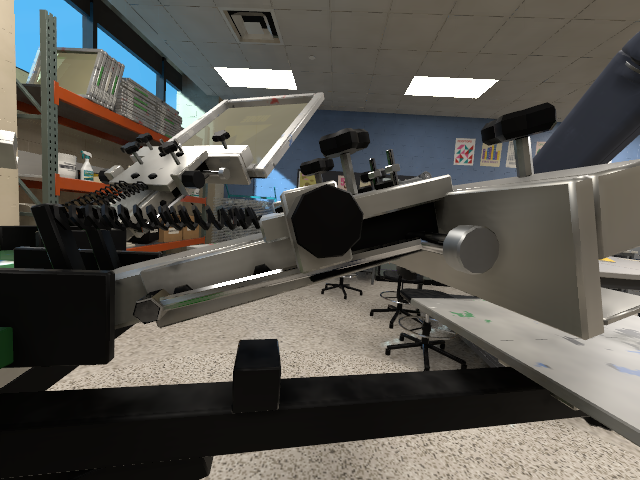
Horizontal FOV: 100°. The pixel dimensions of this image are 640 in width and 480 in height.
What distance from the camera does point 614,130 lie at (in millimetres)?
284

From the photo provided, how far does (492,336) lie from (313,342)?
6.975ft

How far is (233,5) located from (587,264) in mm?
3850

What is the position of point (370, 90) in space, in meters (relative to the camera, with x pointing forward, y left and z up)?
(4.532, -0.846, 2.506)

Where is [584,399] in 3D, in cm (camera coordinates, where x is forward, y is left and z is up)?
(26.6, -26.0, -15.7)

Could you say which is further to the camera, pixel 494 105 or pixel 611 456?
pixel 494 105

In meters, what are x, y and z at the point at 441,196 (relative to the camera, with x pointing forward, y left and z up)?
(0.235, -0.106, 0.038)

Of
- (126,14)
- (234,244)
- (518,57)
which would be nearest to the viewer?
(234,244)

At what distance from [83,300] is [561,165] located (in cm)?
53.3

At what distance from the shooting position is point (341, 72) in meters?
4.038

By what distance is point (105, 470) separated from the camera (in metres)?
0.274

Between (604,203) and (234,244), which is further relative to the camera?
(234,244)

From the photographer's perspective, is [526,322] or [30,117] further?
[30,117]

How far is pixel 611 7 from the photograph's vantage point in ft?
8.378

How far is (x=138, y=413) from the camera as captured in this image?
10.92 inches

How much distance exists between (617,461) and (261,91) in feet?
18.858

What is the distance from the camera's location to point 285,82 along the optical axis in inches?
175.96

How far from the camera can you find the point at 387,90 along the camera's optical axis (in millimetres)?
4489

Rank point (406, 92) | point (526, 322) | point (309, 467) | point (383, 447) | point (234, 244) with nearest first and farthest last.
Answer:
point (234, 244), point (526, 322), point (309, 467), point (383, 447), point (406, 92)

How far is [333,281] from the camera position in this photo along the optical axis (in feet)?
15.347

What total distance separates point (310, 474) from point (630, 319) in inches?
48.69

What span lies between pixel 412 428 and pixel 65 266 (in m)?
0.414

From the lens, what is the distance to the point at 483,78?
3921mm
